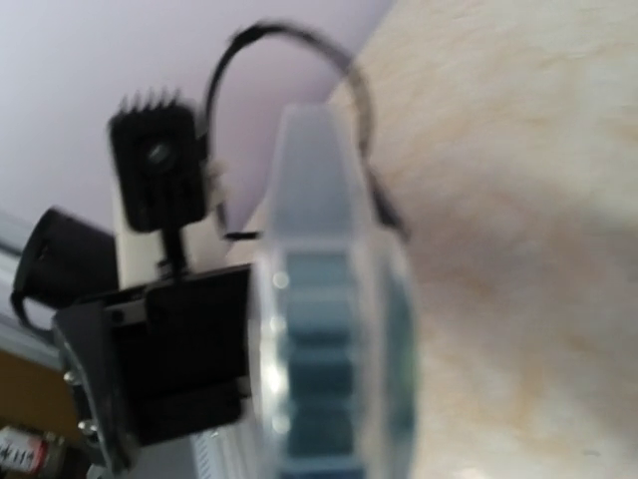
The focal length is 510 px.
As far as I can tell, the spot at pixel x=163, y=378 is 209 millimeters from the camera.
Ranking the spot at pixel x=134, y=220 and the spot at pixel x=482, y=35 by depth, the farther comes out as the spot at pixel x=482, y=35.
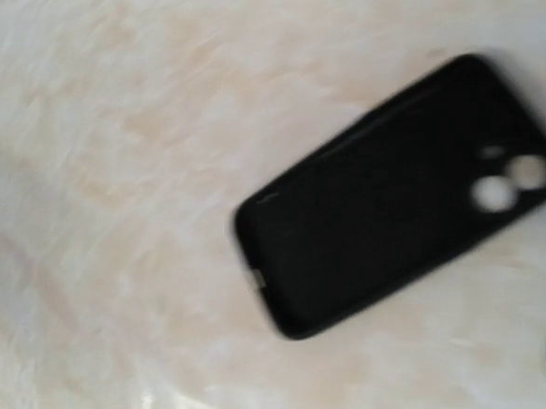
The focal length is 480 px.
As far as I can tell, the spot at pixel x=155, y=213 is 282 millimeters from the camera.
Ranking the spot at pixel x=378, y=67 and the spot at pixel x=200, y=44 by depth, the farther comes out as the spot at pixel x=200, y=44.
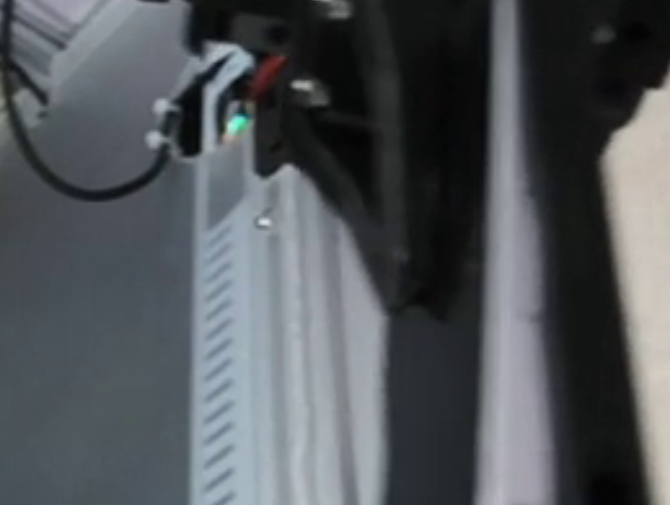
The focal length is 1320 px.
As far as I can tell, the spot at pixel x=446, y=387 is 173 millimeters from the camera.
Ranking the spot at pixel x=469, y=89 and the spot at pixel x=138, y=216 by depth, the farther comes out as the spot at pixel x=138, y=216.
